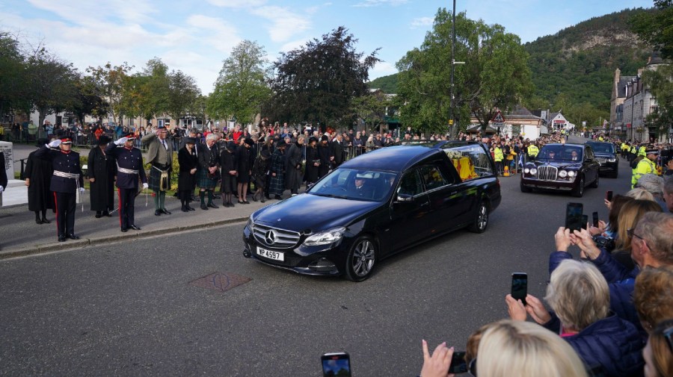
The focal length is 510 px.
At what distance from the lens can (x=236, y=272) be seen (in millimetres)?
7250

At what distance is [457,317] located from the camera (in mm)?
5570

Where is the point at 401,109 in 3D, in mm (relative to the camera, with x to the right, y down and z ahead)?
(6998, -8576, 55031)

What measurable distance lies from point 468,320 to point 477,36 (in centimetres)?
5201

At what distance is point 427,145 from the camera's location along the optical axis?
9.96 meters

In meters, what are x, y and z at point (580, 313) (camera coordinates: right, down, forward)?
(1.25, 0.64, 2.60)

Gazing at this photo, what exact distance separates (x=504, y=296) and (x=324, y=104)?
38.9 meters

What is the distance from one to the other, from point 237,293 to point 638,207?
4.44m

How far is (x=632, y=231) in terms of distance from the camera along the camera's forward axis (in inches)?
158

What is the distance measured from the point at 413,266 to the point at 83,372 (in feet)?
15.5

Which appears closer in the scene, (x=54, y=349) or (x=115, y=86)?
(x=54, y=349)

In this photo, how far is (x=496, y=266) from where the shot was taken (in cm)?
770

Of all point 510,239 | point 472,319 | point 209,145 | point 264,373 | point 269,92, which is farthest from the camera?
point 269,92

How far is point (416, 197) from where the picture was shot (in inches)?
318

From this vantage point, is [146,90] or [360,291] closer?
[360,291]

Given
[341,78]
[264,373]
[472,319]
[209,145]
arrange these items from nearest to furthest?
[264,373] → [472,319] → [209,145] → [341,78]

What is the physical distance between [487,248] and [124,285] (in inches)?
232

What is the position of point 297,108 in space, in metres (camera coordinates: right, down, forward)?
(-3.43, -6.98, 44.38)

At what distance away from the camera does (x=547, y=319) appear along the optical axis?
3.14 metres

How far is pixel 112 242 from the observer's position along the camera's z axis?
909cm

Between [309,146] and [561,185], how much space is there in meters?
8.15

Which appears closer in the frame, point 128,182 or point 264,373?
point 264,373

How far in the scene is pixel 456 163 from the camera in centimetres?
983
